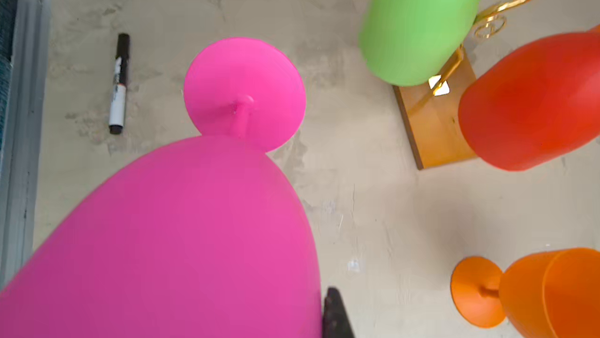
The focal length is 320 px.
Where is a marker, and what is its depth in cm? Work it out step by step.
Location: (120, 80)
Edges: (115, 134), (123, 33)
Size in pixels = sqrt((123 - 115)^2 + (134 - 33)^2) = 101 px
True size: about 14.5 cm
Distance = focal length * true size / size in pixels = 320 * 14.5 / 101 = 45.9 cm
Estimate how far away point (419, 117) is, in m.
0.442
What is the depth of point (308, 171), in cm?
42.8
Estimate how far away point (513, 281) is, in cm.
28.2
